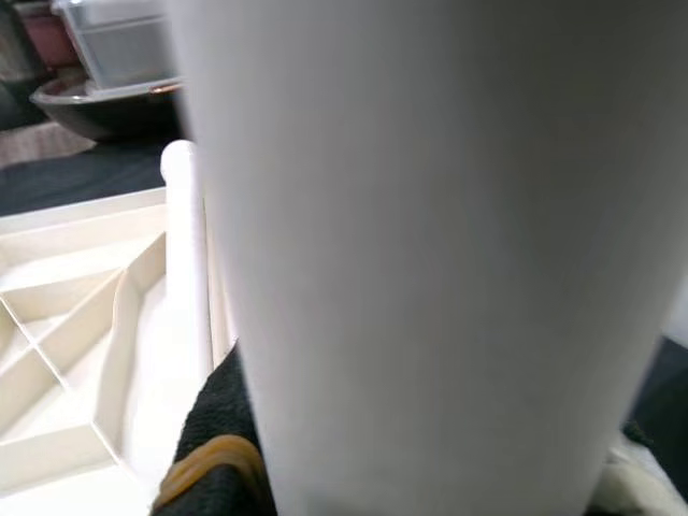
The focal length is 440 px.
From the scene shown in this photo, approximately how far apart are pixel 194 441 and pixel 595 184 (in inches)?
2.54

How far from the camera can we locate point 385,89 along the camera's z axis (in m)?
0.044

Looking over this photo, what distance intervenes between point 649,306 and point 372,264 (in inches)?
1.41

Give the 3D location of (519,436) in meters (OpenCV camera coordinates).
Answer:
(0.024, 0.025, 0.060)

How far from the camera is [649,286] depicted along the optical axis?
0.172 feet

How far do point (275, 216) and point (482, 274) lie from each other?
25 millimetres

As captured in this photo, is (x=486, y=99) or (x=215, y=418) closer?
(x=486, y=99)

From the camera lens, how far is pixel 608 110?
0.139ft

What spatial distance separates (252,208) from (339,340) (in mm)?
20

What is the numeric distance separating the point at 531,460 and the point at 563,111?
0.159 feet

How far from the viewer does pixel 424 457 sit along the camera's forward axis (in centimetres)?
6.3

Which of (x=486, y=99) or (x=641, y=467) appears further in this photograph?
(x=641, y=467)

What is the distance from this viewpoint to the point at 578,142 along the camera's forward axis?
4.4 cm

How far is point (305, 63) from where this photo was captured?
0.045m

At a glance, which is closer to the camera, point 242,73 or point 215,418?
point 242,73

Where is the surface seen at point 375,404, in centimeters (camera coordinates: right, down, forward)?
(0.4, 2.0, 5.9)

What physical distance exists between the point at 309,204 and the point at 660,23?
38 mm

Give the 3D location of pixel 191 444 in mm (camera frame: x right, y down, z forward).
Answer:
(-23, 29, 66)

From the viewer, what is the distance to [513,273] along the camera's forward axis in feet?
0.160

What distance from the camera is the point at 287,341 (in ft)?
0.198

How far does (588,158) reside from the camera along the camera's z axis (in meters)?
0.044
